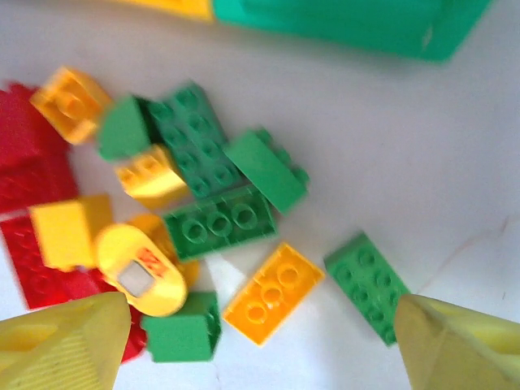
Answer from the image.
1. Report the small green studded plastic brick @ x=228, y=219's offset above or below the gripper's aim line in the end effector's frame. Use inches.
1.0 in down
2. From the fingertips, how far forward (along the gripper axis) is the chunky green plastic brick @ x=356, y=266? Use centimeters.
8.0 cm
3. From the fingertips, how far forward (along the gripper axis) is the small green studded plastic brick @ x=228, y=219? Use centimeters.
9.3 cm
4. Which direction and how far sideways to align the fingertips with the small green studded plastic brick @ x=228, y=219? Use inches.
0.8 in to the left
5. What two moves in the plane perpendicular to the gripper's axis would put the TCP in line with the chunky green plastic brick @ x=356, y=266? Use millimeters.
55 mm to the right and 49 mm down
